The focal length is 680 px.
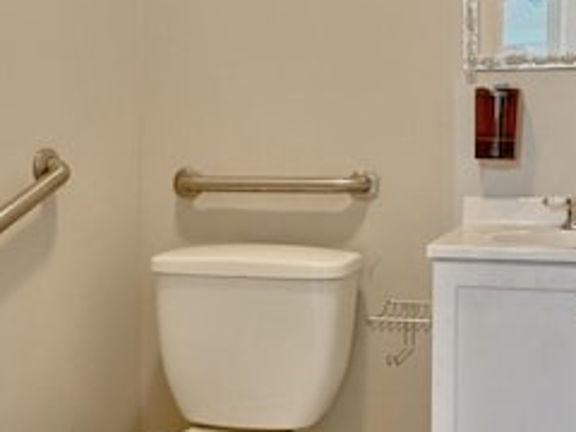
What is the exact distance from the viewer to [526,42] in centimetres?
160

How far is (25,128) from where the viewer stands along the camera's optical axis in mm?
1643

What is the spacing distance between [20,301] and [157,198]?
47 centimetres

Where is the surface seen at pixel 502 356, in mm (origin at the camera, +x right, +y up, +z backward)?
(412, -267, -1273)

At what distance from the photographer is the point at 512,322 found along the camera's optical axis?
4.14 ft

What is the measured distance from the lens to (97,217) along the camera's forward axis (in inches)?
73.6

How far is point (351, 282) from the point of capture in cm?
168

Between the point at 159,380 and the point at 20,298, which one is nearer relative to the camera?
the point at 20,298

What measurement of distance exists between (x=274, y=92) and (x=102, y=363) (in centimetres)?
81

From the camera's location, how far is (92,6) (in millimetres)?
1812

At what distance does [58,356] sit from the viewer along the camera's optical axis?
1.77 meters

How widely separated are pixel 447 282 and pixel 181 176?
0.88 metres

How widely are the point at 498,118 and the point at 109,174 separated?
1.01m

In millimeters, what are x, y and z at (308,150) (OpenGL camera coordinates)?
(65, 177, -1826)

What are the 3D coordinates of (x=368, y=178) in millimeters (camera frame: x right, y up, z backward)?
(212, 96, -1736)

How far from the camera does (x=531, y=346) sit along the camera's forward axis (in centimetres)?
125

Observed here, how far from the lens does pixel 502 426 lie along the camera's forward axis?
128cm

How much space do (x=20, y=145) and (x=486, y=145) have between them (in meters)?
1.04

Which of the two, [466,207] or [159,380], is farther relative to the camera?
[159,380]

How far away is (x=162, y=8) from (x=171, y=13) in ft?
0.11
